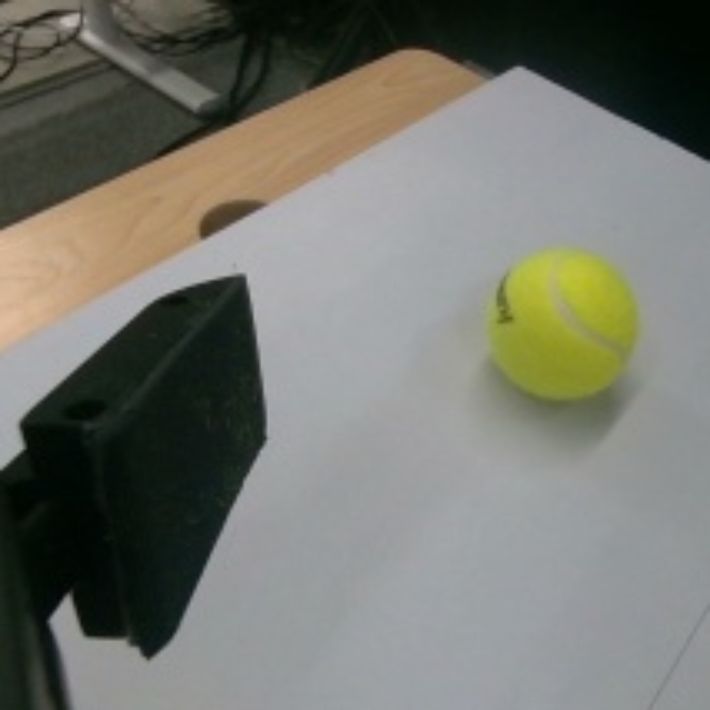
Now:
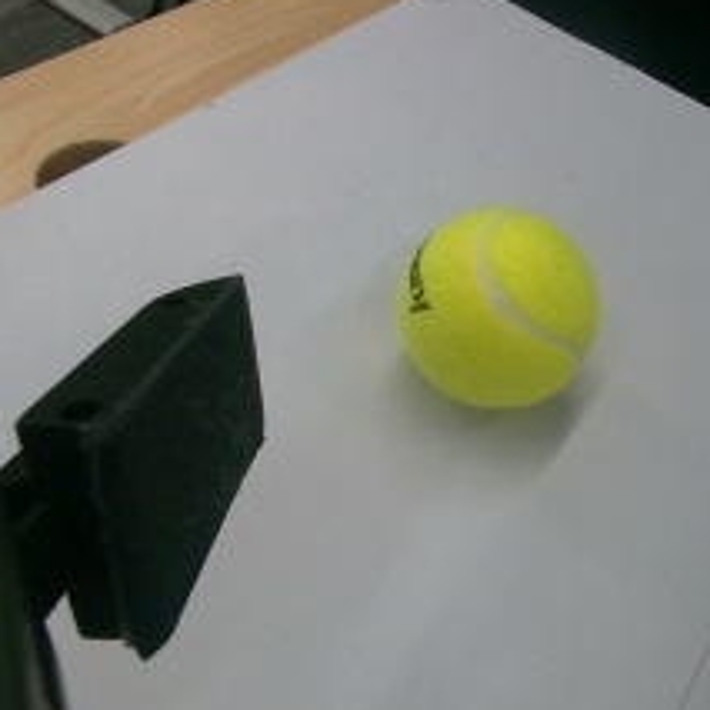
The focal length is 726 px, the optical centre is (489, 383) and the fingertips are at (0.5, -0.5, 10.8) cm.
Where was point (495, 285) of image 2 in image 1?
[561, 302]
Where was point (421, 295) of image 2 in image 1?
[506, 310]
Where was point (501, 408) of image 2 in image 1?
[563, 399]
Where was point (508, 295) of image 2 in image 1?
[570, 309]
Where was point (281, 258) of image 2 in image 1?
[391, 288]
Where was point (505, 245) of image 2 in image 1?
[568, 273]
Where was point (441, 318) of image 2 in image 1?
[521, 327]
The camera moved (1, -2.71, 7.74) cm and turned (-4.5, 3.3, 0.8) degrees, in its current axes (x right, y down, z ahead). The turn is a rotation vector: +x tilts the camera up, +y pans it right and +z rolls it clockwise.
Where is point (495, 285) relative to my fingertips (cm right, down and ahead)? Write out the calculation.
Same point in image 1: (561, 302)
Lens distortion: small
Corrected for the turn = (561, 302) rotated by (4.5, -3.3, -0.8) degrees = (518, 243)
Shift in y = 243 - 285 = -42 px
Pixels from centre = 243 - 383 = -140 px
Depth = (focal length * move down - pixels from centre * move ahead) / shift = (726 * (-2.71) - (-140) * 7.74) / (-42) = (-1967.46 - (-1083.6)) / (-42) = -883.86 / (-42) = 21.0 cm
Right of the camera = (x - centre x) * depth / focal length = (495 - 489) * 21.0 / 726 = 0.2 cm
Down from the camera = (y - centre y) * depth / focal length = (285 - 383) * 21.0 / 726 = -2.8 cm
Offset = (right, down, depth) - fingertips = (0.2, -2.8, 21.0) - (0.5, -0.5, 10.8) = (-0.3, -2.3, 10.2) cm
Between the fingers? no
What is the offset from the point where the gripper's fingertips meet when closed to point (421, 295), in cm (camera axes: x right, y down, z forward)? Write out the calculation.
Same point in image 1: (506, 310)
Lens distortion: small
Corrected for the turn = (506, 310) rotated by (4.5, -3.3, -0.8) degrees = (463, 252)
Shift in y = 252 - 295 = -43 px
Pixels from centre = 252 - 383 = -131 px
Depth = (focal length * move down - pixels from centre * move ahead) / shift = (726 * (-2.71) - (-131) * 7.74) / (-43) = (-1967.46 - (-1013.94)) / (-43) = -953.52 / (-43) = 22.2 cm
Right of the camera = (x - centre x) * depth / focal length = (421 - 489) * 22.2 / 726 = -2.1 cm
Down from the camera = (y - centre y) * depth / focal length = (295 - 383) * 22.2 / 726 = -2.7 cm
Offset = (right, down, depth) - fingertips = (-2.1, -2.7, 22.2) - (0.5, -0.5, 10.8) = (-2.6, -2.2, 11.4) cm
Between the fingers? no
